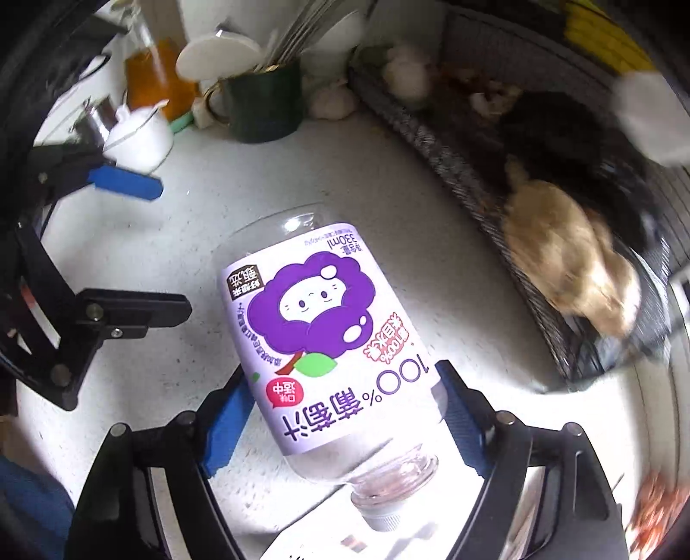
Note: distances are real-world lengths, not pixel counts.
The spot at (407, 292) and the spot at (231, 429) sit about 11.2 cm from each other.
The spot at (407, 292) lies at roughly 14.6 cm from the camera.
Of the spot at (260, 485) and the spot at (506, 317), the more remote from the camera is the spot at (506, 317).
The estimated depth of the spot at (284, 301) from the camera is 9.1 cm.
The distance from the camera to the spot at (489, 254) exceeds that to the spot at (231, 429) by 8.1 cm.
